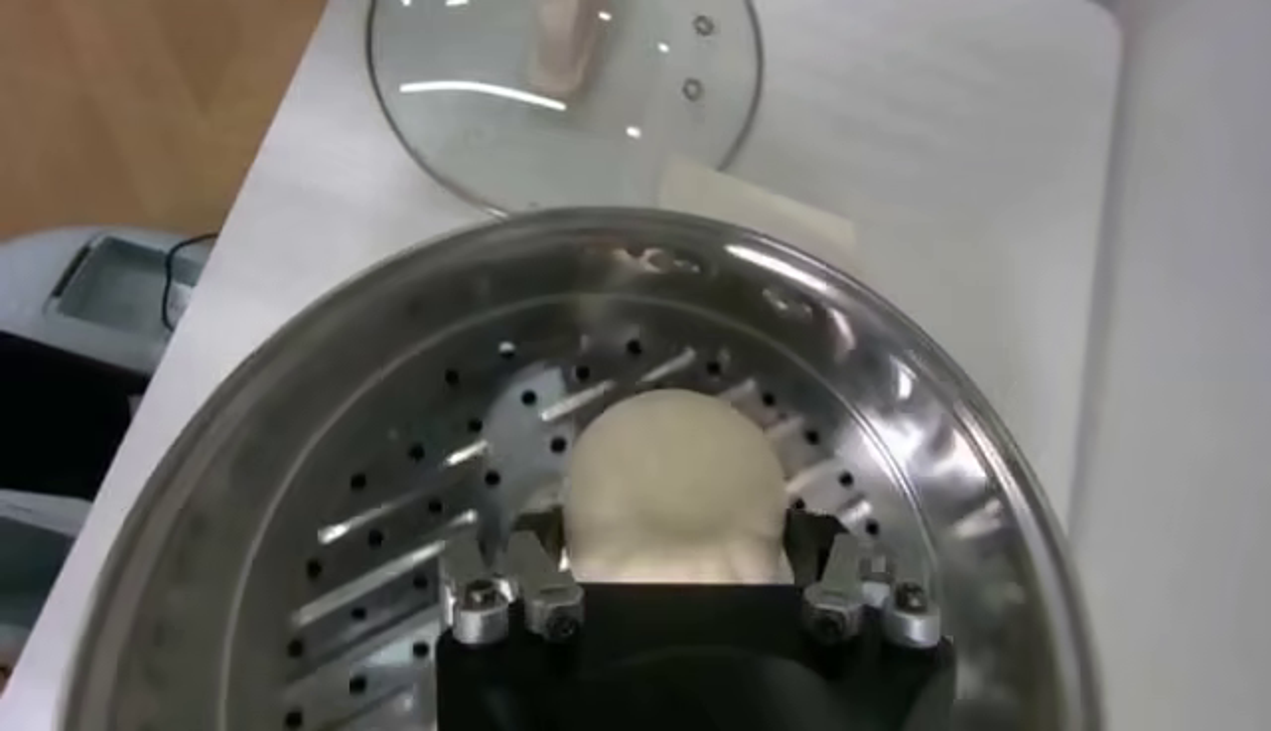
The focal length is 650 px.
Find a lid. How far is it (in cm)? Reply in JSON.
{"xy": [656, 118], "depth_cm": 47.0}
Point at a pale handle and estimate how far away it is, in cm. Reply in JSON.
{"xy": [568, 36], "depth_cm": 47.5}
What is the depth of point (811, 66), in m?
0.50
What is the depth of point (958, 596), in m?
0.24
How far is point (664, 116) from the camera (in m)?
0.47
